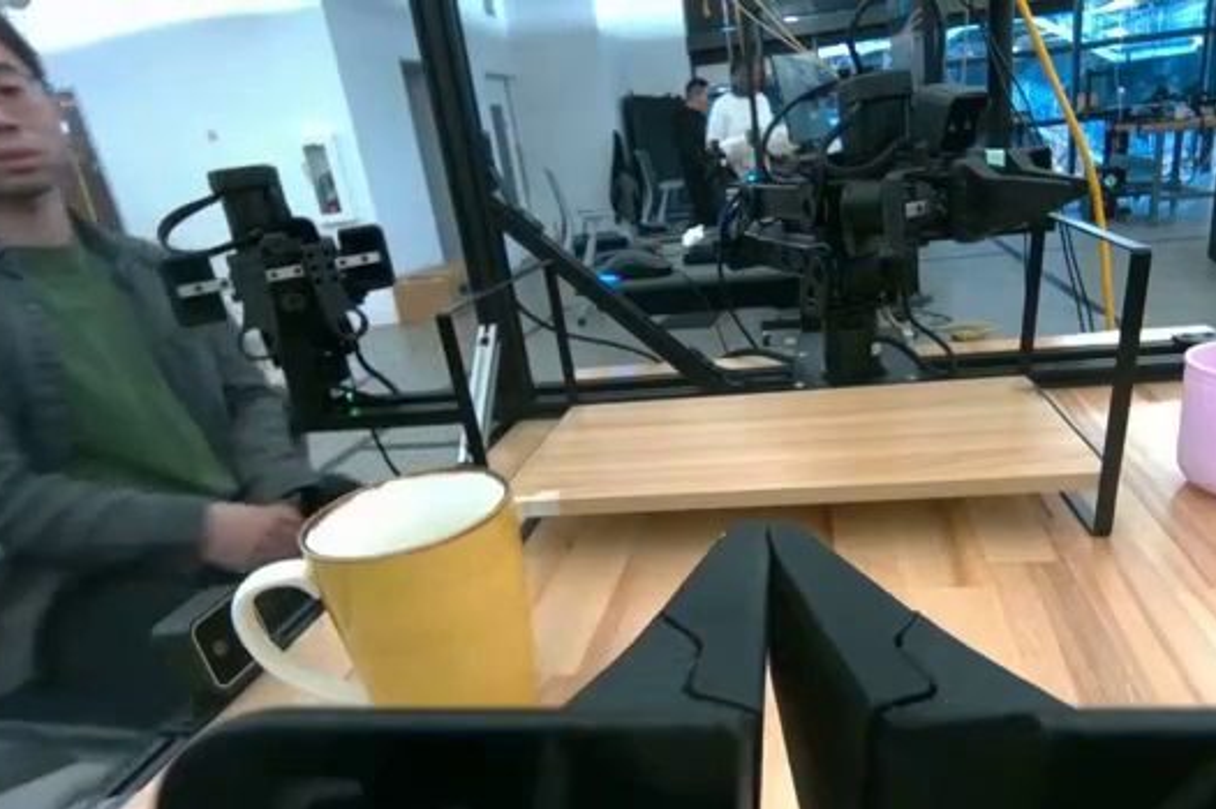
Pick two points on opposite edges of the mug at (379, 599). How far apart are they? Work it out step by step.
Actual size ≈ 13.3 cm
Opposite edges: (234, 614), (527, 584)
Apparent size = sqrt((527 - 234)^2 + (614 - 584)^2) = 295 px
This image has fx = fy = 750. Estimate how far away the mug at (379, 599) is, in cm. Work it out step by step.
Distance from the camera = focal length * actual size / apparent size = 750 * 13.3 / 295 = 33.8 cm
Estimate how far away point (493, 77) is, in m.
5.005
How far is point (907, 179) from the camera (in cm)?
55.5
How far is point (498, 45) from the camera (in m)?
4.940
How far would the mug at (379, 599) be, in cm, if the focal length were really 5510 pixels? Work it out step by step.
Distance from the camera = focal length * actual size / apparent size = 5510 * 13.3 / 295 = 248.4 cm
